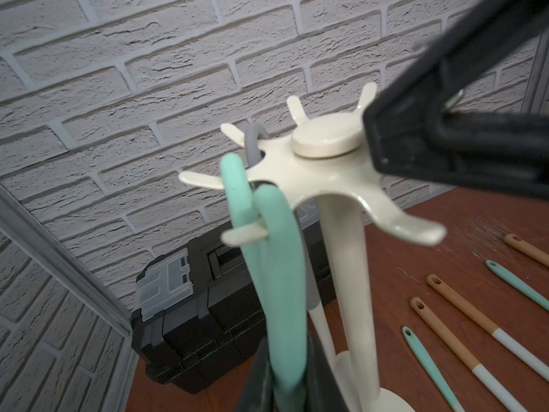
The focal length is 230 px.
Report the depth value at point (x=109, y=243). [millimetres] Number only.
545
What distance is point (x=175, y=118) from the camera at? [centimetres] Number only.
45.9
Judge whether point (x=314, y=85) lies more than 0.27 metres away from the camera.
yes
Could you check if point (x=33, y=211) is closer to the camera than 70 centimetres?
yes
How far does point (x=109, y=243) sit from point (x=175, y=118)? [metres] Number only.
0.310
